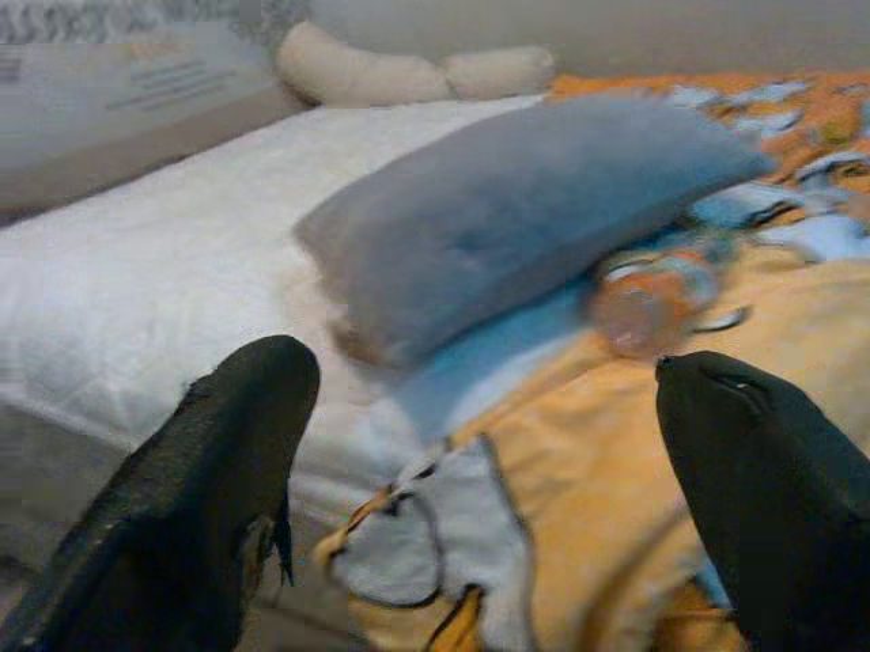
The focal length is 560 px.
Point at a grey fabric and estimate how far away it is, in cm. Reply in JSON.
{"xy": [494, 213], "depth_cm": 43.1}
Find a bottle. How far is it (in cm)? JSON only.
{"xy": [647, 304], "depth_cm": 36.9}
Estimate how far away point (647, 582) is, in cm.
31.1
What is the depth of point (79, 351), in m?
0.630
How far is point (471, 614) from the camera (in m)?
0.390
